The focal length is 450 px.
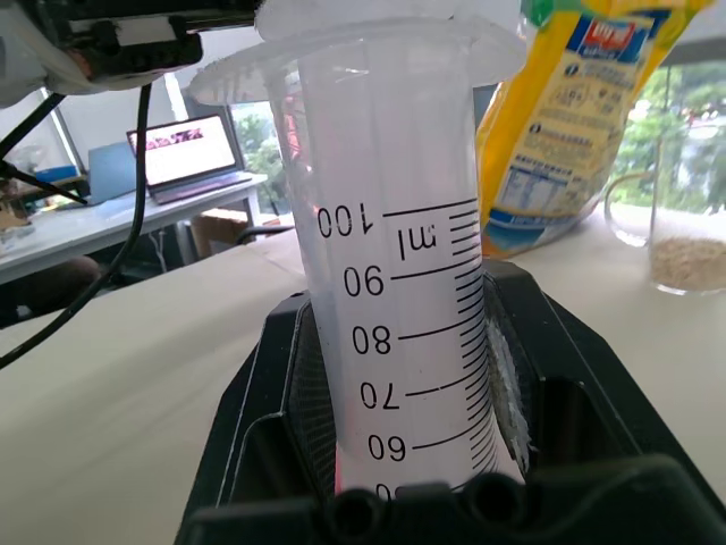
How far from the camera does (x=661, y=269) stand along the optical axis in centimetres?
34.3

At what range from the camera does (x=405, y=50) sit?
6.9 centimetres

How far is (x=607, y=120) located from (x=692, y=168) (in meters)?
0.094

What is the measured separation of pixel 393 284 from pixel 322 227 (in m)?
0.015

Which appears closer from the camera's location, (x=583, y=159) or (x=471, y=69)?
(x=471, y=69)

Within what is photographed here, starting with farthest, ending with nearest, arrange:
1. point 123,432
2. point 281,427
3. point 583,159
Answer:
point 583,159 > point 123,432 > point 281,427

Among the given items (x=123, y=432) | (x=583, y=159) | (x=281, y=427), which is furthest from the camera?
(x=583, y=159)

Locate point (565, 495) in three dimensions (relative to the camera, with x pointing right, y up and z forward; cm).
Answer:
(2.7, -2.9, 5.7)

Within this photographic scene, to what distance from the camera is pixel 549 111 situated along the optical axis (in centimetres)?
36.0

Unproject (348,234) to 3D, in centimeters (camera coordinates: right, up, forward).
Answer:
(-0.1, 0.6, 7.4)

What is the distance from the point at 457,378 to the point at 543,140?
0.351m

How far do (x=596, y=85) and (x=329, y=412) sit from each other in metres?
0.365

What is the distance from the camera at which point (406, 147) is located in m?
0.072

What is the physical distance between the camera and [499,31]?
73 millimetres

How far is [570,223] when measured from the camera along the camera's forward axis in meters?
0.454

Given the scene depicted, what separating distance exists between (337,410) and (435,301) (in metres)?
0.029

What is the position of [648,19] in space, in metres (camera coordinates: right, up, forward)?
(0.220, 0.190, 0.332)

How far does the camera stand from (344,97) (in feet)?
0.232

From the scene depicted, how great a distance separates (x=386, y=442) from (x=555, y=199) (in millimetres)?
391

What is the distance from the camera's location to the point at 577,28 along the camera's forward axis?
32.4 centimetres

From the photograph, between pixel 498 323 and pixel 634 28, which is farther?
pixel 634 28

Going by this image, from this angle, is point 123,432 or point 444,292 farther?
point 123,432

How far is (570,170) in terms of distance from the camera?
393mm
